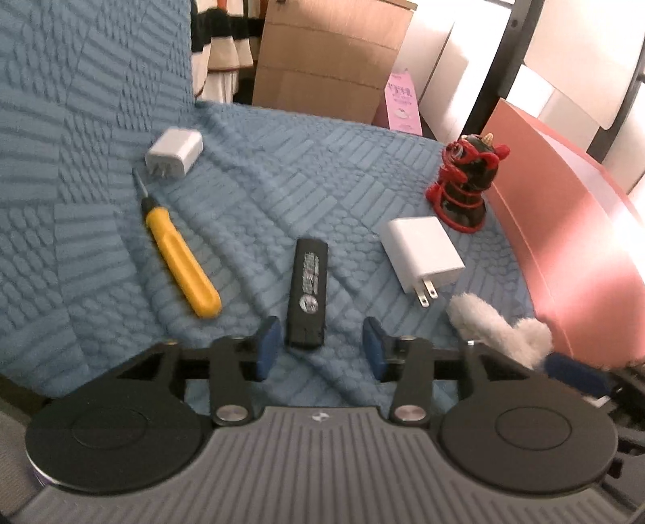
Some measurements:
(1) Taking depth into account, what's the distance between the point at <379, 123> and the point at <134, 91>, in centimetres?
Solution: About 106.5 centimetres.
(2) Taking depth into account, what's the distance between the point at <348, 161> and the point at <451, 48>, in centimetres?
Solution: About 119.8 centimetres.
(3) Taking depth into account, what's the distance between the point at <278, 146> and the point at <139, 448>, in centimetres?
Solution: About 30.3 centimetres.
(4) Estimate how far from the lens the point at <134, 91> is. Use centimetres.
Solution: Its depth is about 19.2 centimetres.
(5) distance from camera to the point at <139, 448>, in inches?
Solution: 1.7 inches.
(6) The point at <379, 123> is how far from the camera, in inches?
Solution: Somewhere near 43.7 inches.
